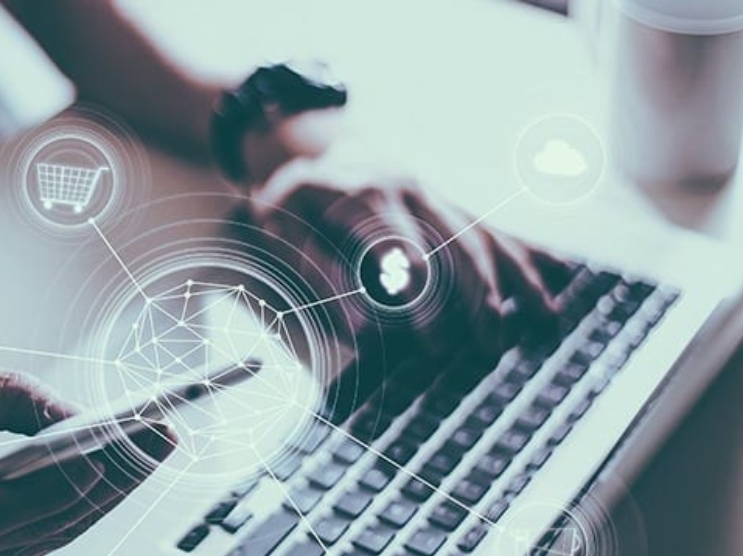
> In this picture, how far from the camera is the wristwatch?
0.995 m
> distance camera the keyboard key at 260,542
0.796 m
